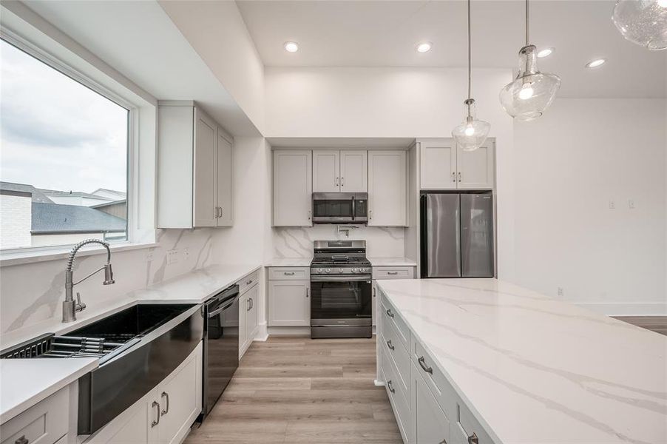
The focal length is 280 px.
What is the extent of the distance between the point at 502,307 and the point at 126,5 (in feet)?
8.04

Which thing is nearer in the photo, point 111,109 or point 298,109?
point 111,109

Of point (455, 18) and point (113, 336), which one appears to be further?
point (455, 18)

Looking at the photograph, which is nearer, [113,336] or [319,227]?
[113,336]

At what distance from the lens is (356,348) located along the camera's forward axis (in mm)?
3029

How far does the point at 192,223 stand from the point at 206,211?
0.80 ft

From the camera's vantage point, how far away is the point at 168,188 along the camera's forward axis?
2.39m

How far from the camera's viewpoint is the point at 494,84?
3.30 meters

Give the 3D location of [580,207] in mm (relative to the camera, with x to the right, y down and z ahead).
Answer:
(3647, -213, 4141)

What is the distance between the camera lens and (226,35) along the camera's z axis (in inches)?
84.4

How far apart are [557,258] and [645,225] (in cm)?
137

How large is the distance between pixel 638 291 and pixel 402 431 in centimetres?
477

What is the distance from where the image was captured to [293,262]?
352cm

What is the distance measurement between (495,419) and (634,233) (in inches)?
209

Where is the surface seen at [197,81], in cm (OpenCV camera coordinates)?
(-99, -102, 204)

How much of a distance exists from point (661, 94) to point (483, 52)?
3259 millimetres

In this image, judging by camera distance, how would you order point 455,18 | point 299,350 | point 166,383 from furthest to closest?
point 299,350
point 455,18
point 166,383

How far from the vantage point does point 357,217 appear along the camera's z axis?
3600mm

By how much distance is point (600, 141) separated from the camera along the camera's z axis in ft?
13.6

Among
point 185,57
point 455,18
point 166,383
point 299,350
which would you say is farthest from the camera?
point 299,350

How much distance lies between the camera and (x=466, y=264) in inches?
125

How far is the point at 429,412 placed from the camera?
3.82 ft

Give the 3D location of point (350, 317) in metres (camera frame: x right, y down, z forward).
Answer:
(0.20, 1.12, 3.30)
